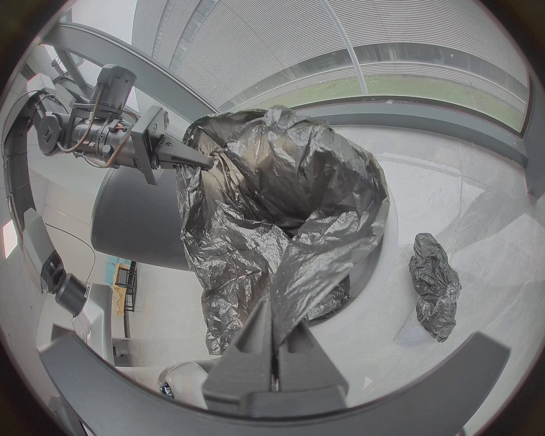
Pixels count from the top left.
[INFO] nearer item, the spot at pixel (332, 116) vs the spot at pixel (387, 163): the spot at pixel (387, 163)
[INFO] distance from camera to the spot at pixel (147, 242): 0.292 metres
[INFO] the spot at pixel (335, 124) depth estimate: 0.422 metres
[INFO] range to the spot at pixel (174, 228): 0.329 metres
